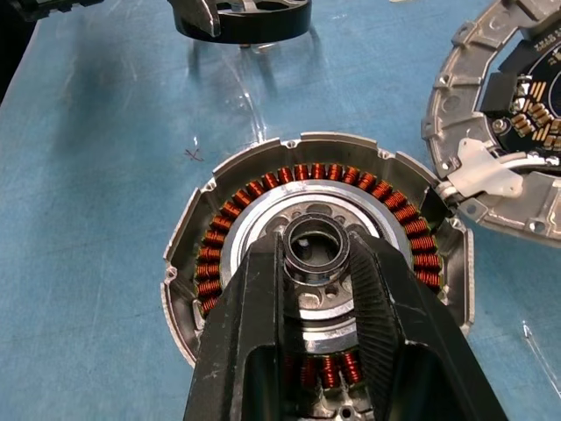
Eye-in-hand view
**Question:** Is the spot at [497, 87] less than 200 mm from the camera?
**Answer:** Yes

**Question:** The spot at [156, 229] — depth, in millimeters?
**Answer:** 158 mm

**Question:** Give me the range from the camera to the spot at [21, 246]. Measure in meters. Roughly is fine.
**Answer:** 0.16 m

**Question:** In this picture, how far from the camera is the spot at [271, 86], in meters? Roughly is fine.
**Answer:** 0.20 m

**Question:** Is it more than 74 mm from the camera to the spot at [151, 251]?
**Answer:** Yes

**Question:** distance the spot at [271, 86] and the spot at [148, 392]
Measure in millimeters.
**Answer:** 166 mm

